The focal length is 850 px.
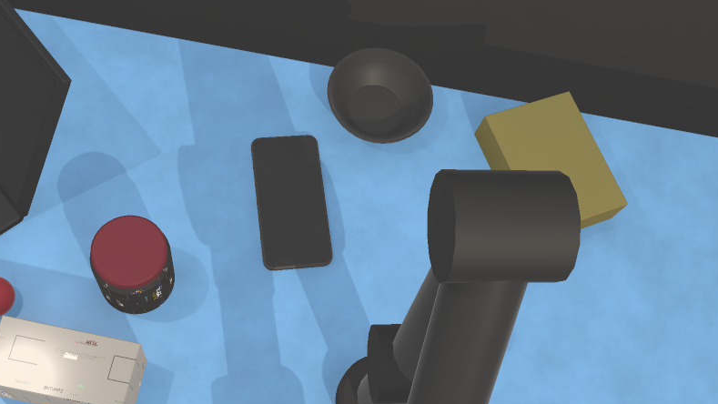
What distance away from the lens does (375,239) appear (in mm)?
922

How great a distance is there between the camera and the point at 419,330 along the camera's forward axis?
0.58m

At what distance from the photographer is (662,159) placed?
3.334 ft

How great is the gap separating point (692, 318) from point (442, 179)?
1.938 feet

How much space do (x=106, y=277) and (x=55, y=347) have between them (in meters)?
0.07

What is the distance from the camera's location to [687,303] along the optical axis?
3.115 feet

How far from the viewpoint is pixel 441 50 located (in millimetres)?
1264

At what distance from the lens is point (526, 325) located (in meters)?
0.91

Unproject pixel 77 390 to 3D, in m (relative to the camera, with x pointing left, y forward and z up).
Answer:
(0.246, 0.743, -0.165)

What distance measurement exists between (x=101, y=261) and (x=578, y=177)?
50.9 cm

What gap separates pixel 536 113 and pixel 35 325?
0.57m

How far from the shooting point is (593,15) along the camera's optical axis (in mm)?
1148

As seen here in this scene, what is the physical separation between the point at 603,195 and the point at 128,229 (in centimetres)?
50.3

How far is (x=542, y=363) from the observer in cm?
89.8

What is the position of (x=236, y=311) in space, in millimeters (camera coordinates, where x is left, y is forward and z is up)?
(126, 869, -112)

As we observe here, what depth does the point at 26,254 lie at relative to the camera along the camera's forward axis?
2.820ft

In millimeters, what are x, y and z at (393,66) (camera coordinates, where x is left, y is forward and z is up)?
(-40, 982, 156)

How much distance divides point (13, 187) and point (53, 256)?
7.9cm
